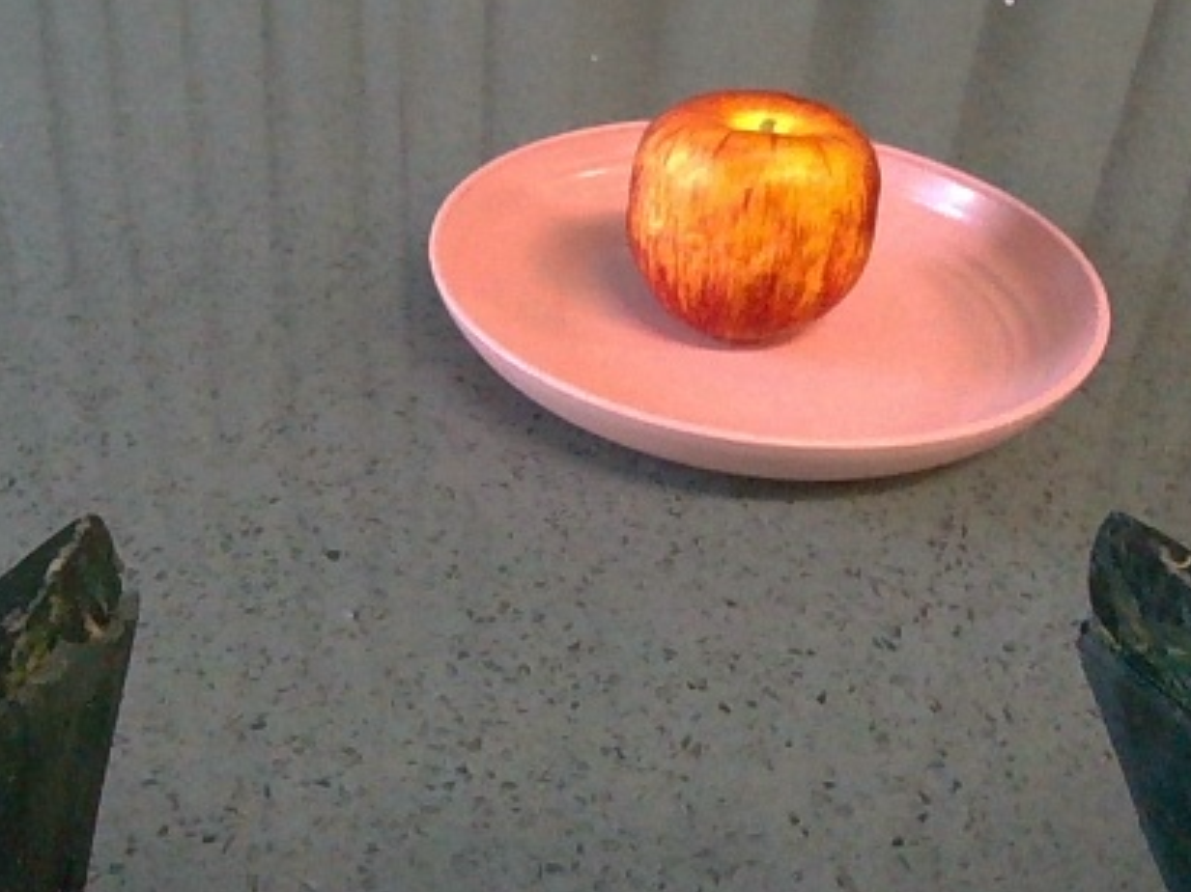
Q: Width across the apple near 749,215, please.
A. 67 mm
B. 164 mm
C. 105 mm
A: A.
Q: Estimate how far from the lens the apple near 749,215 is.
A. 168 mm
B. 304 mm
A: B.
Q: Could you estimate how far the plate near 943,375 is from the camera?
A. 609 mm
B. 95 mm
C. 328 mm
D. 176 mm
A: C.
